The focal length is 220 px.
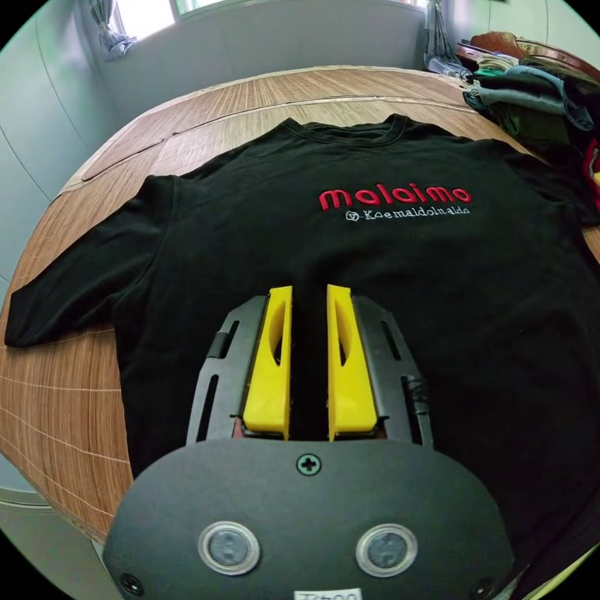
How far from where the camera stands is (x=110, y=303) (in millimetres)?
237

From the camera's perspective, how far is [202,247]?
0.889 ft

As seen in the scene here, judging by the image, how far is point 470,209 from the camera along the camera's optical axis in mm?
257

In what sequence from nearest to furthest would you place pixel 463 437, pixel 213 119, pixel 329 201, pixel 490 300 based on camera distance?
pixel 463 437
pixel 490 300
pixel 329 201
pixel 213 119

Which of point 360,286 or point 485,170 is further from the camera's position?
point 485,170

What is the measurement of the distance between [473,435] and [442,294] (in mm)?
144

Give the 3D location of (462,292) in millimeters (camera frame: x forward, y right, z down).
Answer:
(199, 176, -8)

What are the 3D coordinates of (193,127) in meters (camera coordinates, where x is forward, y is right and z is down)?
(0.555, -0.367, -0.577)

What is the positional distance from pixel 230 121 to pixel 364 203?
0.563 metres

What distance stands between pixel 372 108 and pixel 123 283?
759mm

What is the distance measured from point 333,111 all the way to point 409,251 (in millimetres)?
537

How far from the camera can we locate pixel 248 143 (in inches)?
15.53

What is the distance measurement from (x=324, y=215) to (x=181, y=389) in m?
0.261

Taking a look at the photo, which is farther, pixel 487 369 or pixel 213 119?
pixel 213 119

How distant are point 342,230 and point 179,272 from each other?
211 millimetres

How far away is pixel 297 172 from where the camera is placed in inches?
12.66

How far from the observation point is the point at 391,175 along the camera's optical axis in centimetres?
30.5

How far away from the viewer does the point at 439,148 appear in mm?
341

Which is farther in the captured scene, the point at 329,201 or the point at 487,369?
the point at 329,201

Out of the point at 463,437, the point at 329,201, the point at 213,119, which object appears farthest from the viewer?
the point at 213,119

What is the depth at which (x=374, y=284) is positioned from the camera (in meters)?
0.217

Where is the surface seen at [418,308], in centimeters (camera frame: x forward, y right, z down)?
(19.9, 11.7, 0.9)

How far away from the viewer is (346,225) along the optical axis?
10.16 inches
